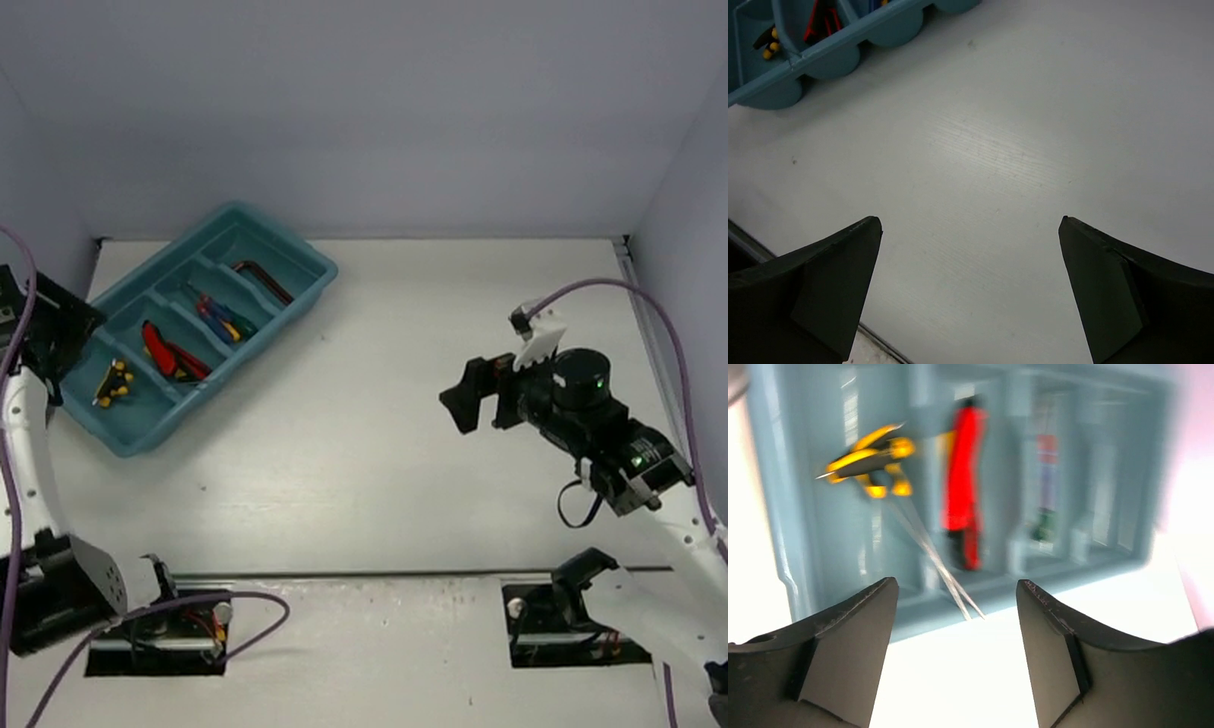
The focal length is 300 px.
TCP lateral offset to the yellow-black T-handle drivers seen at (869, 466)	left by 0.091 m
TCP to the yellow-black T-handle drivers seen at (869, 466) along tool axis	0.161 m
